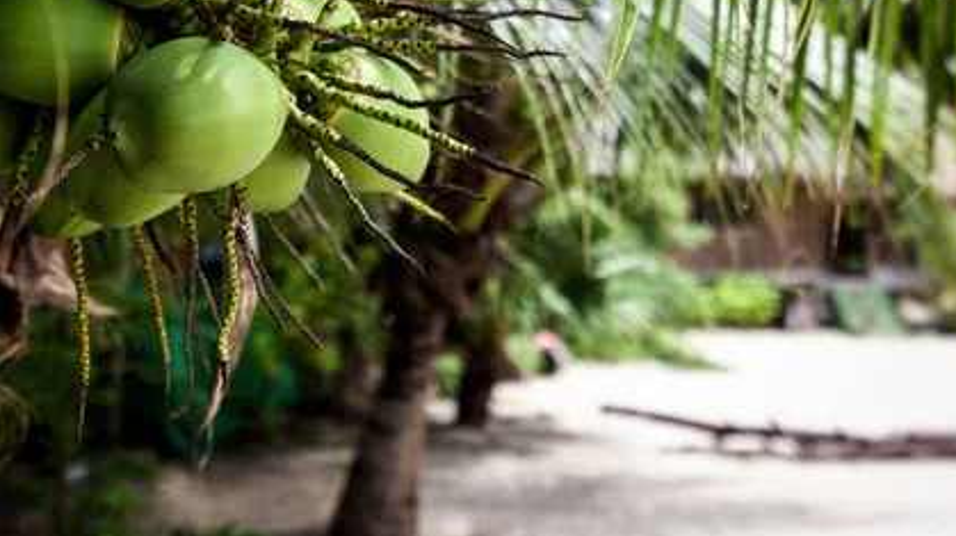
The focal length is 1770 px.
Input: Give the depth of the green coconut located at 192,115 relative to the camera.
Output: It's about 6.1 feet away.
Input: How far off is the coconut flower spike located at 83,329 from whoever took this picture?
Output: 7.0 feet from the camera.
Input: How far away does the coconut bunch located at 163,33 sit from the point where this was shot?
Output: Roughly 6.7 feet from the viewpoint.
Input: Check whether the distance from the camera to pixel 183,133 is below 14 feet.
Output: yes
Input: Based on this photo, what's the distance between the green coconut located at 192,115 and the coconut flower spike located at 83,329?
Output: Straight line: 1.3 feet.
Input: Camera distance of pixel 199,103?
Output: 6.1 feet, roughly.
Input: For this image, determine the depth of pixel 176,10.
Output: It's roughly 6.7 feet from the lens.
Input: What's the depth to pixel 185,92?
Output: It's roughly 6.1 feet from the lens.
